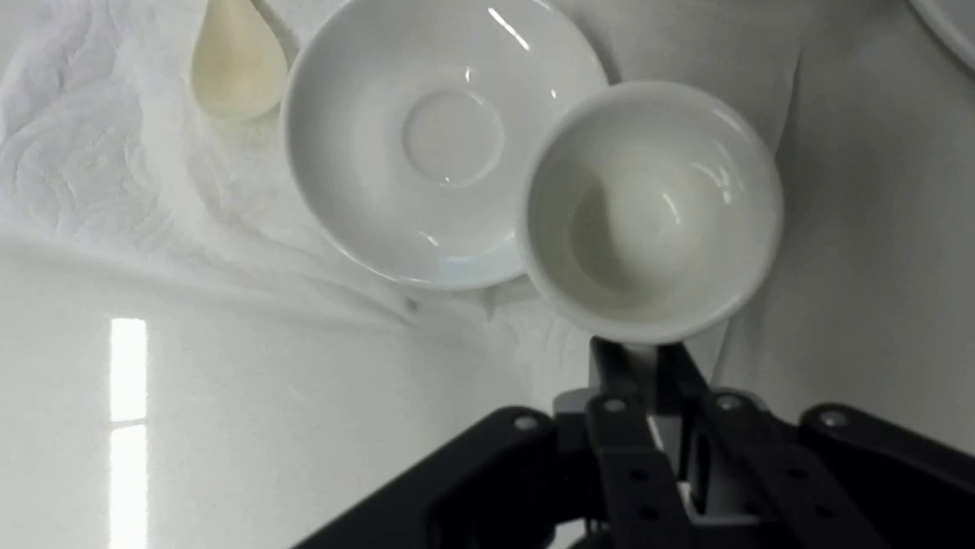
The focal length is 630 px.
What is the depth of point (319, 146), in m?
0.226
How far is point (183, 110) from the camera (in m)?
0.239
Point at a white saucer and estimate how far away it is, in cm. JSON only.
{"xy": [452, 138], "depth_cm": 23.6}
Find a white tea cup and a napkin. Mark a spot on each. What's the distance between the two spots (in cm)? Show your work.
White tea cup: pixel (650, 211), depth ≈ 18.9 cm
Napkin: pixel (99, 157), depth ≈ 23.6 cm
Offset in the image plane ≈ 19.7 cm
Depth offset = 23.6 − 18.9 = 4.7 cm
Total distance = √(offset in the image plane² + depth offset²) = √(19.7² + 4.7²) = 20.3 cm
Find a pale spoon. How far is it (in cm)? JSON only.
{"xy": [239, 69], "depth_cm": 23.7}
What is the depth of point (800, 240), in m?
0.244
